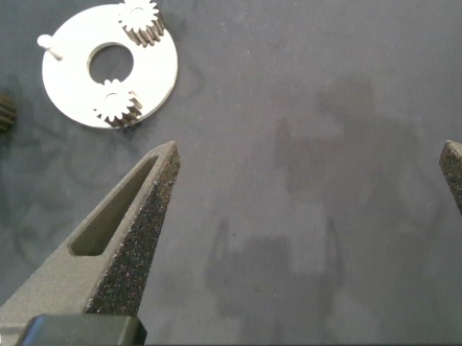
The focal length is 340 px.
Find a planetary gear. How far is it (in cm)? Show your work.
Position in the image: (119, 109)
Edges: (103, 95), (135, 120)
Apparent span = √((135 − 103)² + (120 − 95)²) = 41 px
Actual span ≈ 3.9 cm
Distance = focal length × actual span ÷ apparent span = 340 × 3.9 ÷ 41 = 32.3 cm
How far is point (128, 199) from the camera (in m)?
0.096
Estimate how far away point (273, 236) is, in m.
0.337
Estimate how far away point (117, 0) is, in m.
0.376
